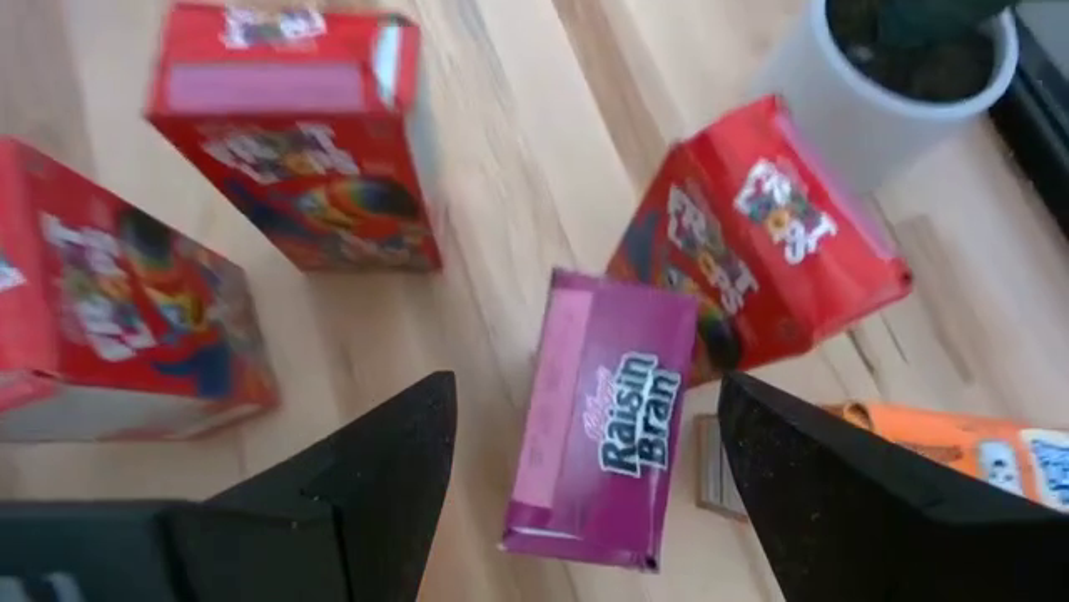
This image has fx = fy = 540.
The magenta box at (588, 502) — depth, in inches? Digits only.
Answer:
4.7
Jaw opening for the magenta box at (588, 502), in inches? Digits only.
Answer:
1.3
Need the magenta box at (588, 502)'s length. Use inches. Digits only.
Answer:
2.5
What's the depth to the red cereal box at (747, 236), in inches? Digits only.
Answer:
6.1
